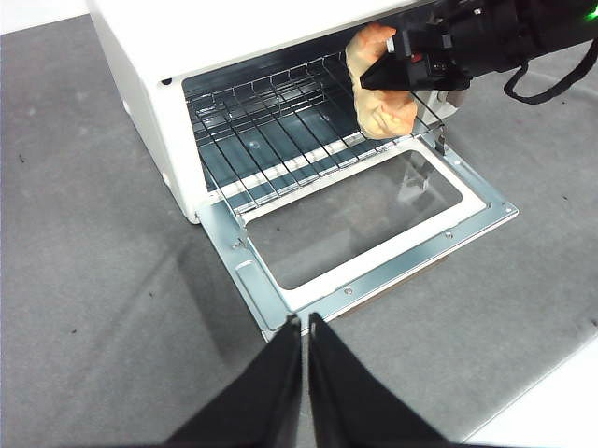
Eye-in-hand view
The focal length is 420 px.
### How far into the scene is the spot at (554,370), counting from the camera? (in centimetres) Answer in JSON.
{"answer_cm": 38.5}

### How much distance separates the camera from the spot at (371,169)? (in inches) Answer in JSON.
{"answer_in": 20.2}

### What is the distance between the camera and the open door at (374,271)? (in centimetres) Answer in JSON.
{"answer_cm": 38.6}

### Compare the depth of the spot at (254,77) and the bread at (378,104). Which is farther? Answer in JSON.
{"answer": "spot at (254,77)"}

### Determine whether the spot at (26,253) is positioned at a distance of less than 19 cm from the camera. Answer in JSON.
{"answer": false}

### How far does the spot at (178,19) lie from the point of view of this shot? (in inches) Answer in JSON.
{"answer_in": 12.5}

